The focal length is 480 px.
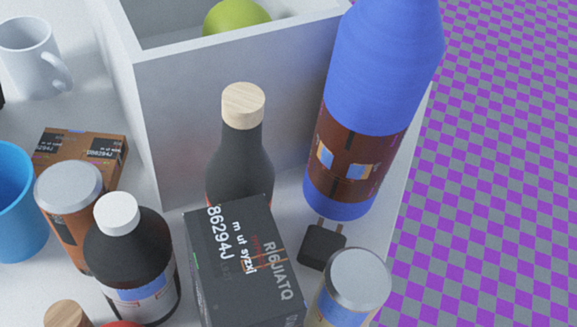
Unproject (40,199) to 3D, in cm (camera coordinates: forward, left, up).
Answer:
(37.7, 19.6, -2.8)

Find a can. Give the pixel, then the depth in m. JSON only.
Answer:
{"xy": [70, 204], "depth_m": 0.377}

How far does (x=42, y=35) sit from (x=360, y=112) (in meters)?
0.436

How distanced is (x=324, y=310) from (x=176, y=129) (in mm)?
204

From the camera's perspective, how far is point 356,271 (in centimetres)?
36.9

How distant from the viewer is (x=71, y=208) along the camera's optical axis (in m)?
0.377

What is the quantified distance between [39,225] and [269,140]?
0.798ft

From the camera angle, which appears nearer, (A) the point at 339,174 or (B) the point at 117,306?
(B) the point at 117,306

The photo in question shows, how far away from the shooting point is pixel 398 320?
141.1cm

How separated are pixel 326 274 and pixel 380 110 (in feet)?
0.465

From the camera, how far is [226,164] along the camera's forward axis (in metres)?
0.370

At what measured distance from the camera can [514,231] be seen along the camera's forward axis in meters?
1.640

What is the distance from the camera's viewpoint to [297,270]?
1.667 ft

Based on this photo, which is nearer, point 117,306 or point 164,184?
point 117,306

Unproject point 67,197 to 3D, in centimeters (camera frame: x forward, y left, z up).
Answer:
(38.0, 17.7, -2.7)

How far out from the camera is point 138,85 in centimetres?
37.4

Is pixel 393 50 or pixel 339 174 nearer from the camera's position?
pixel 393 50

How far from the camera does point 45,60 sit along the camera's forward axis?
22.48 inches

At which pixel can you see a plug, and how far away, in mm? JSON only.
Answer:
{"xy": [320, 245], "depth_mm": 500}

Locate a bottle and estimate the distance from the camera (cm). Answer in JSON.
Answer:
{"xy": [133, 260], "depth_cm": 35.9}
